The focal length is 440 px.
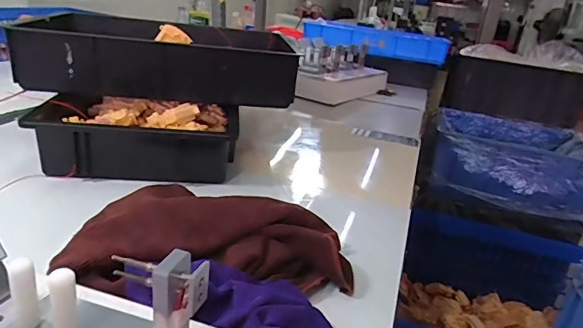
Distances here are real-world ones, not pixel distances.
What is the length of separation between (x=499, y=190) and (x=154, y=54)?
3.766ft

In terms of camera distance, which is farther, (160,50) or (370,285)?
(160,50)

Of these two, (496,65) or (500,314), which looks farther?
(496,65)

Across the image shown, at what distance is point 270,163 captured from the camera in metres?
1.331

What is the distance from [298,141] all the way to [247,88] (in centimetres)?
47.0

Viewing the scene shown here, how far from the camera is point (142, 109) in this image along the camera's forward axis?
83.4cm

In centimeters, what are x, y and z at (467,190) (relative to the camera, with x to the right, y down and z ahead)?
(58.6, 8.9, 145.1)

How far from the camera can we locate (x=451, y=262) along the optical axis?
150.7 centimetres

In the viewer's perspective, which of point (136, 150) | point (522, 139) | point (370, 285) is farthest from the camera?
point (522, 139)

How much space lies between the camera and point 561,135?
5.733 ft

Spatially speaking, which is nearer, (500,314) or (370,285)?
(370,285)

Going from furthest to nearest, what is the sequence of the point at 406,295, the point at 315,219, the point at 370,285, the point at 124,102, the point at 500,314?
the point at 406,295
the point at 500,314
the point at 124,102
the point at 315,219
the point at 370,285

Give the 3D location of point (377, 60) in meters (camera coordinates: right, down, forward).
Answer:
(0.362, -0.435, 1.852)

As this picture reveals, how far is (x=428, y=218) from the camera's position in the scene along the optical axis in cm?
148.6

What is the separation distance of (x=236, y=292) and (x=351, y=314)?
0.411 ft

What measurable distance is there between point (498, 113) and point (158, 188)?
2.215 m

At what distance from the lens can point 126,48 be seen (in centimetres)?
74.0

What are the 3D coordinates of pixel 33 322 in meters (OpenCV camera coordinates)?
(-0.173, 0.106, 0.303)

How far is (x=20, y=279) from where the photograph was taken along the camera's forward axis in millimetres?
293

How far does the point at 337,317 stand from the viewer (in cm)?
46.5

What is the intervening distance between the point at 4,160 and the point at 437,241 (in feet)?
4.147

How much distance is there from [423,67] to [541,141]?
565 mm

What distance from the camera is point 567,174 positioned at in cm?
139.3
